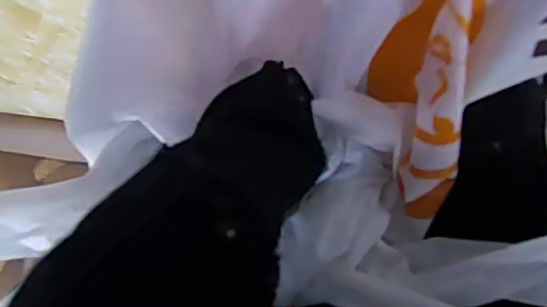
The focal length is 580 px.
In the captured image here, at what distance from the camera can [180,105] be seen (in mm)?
116

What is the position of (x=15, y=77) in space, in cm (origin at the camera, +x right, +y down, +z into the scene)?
(-25.3, -7.5, 58.5)

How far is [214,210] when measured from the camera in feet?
0.251

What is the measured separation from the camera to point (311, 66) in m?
0.106

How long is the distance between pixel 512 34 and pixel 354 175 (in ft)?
0.122

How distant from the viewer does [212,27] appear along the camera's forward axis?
113 mm

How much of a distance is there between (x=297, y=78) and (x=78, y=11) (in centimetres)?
32.5

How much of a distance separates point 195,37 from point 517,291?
0.243ft

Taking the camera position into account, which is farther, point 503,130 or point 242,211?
point 503,130

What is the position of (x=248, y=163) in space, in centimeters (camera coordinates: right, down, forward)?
(-0.4, 0.1, 8.6)

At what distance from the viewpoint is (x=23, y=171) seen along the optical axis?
2.078 feet

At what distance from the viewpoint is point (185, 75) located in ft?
0.381

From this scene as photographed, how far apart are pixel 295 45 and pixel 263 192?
0.037 metres

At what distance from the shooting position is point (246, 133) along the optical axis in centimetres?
9.2

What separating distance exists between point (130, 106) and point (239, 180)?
0.152 feet

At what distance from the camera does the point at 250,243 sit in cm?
7.7

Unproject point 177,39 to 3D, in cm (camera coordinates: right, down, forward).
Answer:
(-1.9, -2.2, 11.6)

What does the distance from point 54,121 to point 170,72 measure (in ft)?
1.956

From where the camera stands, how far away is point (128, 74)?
0.119 metres
